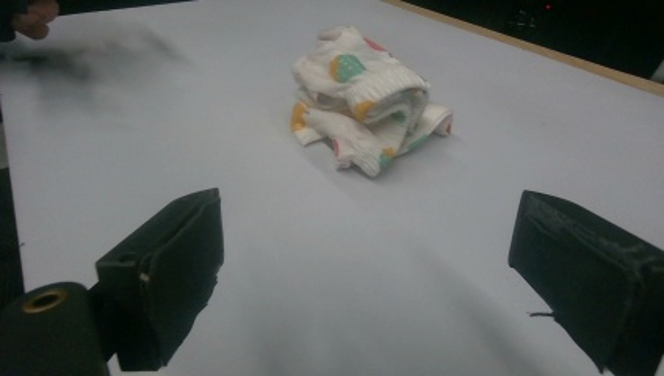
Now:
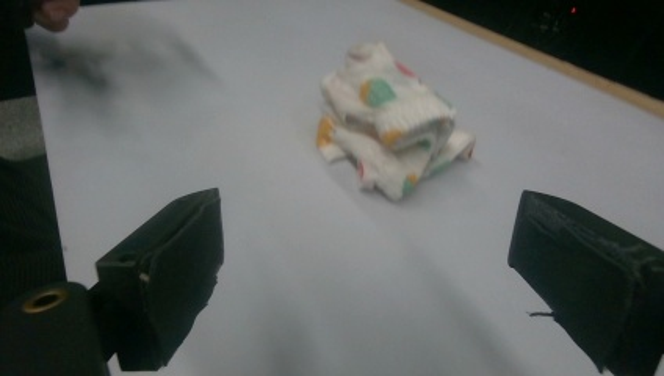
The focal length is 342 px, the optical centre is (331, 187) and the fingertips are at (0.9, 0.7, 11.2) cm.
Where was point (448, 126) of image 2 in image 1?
[422, 95]
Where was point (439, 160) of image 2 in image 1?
[416, 135]
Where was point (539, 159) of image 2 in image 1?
[520, 133]
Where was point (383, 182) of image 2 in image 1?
[359, 158]
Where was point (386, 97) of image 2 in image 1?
[355, 71]
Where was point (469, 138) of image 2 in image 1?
[445, 112]
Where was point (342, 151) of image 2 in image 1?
[317, 133]
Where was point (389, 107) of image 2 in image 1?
[358, 79]
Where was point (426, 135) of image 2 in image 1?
[400, 106]
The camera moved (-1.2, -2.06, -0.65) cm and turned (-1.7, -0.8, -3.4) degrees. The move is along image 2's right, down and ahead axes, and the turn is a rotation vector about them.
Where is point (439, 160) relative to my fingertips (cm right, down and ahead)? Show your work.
Match in image 1: (416, 135)
Lens distortion: small
With the camera's turn undone = (416, 135) rotated by (1.7, 0.8, 3.4) degrees = (425, 130)
Shift in y = 130 − 160 = -30 px
Pixels from centre = 130 − 187 = -57 px
Depth = (focal length × move down − pixels from centre × move ahead) / shift = (342 × (-2.06) − (-57) × (-0.65)) / (-30) = (-704.52 − 37.05) / (-30) = -741.57 / (-30) = 24.7 cm
Right of the camera = (x − centre x) × depth / focal length = (439 − 331) × 24.7 / 342 = 7.8 cm
Down from the camera = (y − centre y) × depth / focal length = (160 − 187) × 24.7 / 342 = -1.9 cm
From the fingertips = (right, down, depth) − fingertips = (7.8, -1.9, 24.7) − (0.9, 0.7, 11.2) = (6.9, -2.6, 13.5) cm
Would the fingertips close on that exact spot? no
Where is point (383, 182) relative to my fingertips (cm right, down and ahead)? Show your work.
Match in image 1: (359, 158)
Lens distortion: small
With the camera's turn undone = (359, 158) rotated by (1.7, 0.8, 3.4) degrees = (366, 150)
Shift in y = 150 − 182 = -32 px
Pixels from centre = 150 − 187 = -37 px
Depth = (focal length × move down − pixels from centre × move ahead) / shift = (342 × (-2.06) − (-37) × (-0.65)) / (-32) = (-704.52 − 24.05) / (-32) = -728.57 / (-32) = 22.8 cm
Right of the camera = (x − centre x) × depth / focal length = (383 − 331) × 22.8 / 342 = 3.5 cm
Down from the camera = (y − centre y) × depth / focal length = (182 − 187) × 22.8 / 342 = -0.3 cm
From the fingertips = (right, down, depth) − fingertips = (3.5, -0.3, 22.8) − (0.9, 0.7, 11.2) = (2.6, -1.0, 11.6) cm
Would the fingertips close on that exact spot? no
